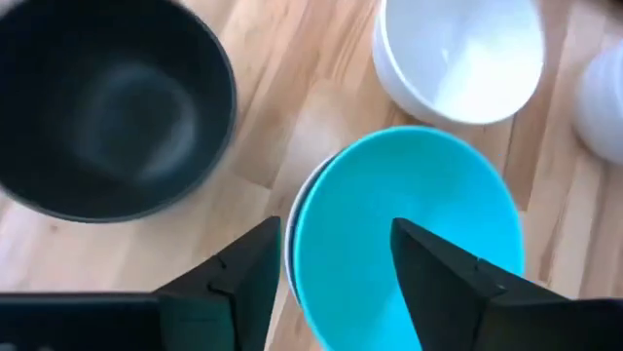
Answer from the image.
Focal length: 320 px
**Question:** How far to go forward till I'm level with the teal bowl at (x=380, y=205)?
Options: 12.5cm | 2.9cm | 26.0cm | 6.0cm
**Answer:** 12.5cm

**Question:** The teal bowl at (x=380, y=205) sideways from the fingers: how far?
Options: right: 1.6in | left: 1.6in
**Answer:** right: 1.6in

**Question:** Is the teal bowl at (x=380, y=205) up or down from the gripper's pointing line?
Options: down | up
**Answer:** down

